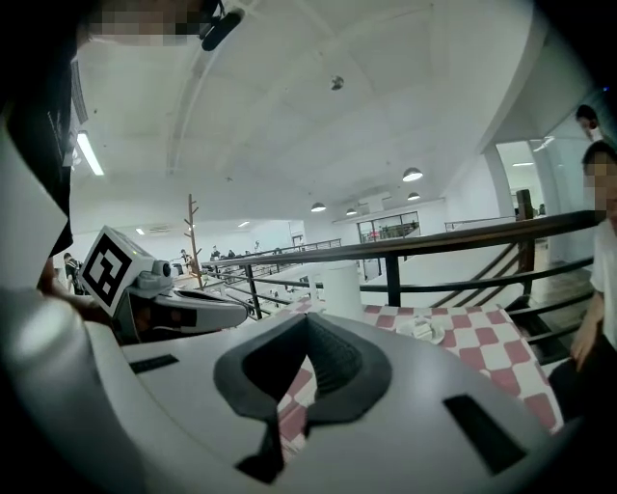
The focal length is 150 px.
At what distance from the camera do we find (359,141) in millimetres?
3152

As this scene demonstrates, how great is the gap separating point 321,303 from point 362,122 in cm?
373.0

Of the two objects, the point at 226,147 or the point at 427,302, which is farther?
the point at 226,147

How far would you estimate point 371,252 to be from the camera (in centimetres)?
66.9

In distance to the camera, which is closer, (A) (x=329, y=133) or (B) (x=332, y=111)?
(B) (x=332, y=111)

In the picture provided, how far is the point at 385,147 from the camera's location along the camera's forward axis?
323.8cm

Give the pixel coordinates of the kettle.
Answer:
[339, 288]

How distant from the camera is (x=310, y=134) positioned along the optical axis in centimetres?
291.5

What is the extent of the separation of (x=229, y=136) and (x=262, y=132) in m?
0.706

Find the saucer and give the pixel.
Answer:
(437, 338)

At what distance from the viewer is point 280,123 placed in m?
2.484

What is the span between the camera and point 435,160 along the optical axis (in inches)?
128.41

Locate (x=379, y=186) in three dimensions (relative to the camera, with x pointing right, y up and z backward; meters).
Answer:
(2.772, 2.286, -5.224)

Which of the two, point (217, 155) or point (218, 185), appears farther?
point (218, 185)

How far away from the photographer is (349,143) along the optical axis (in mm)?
3239

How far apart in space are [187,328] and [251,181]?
15.758 feet

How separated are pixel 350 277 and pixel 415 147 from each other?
462.7 cm

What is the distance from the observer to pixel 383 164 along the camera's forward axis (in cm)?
393.6

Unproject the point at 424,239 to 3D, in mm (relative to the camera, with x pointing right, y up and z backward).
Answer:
(481, 19, -515)
